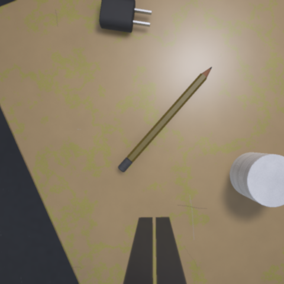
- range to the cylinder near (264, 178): 26 cm
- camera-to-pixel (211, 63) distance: 32 cm
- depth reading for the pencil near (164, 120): 31 cm
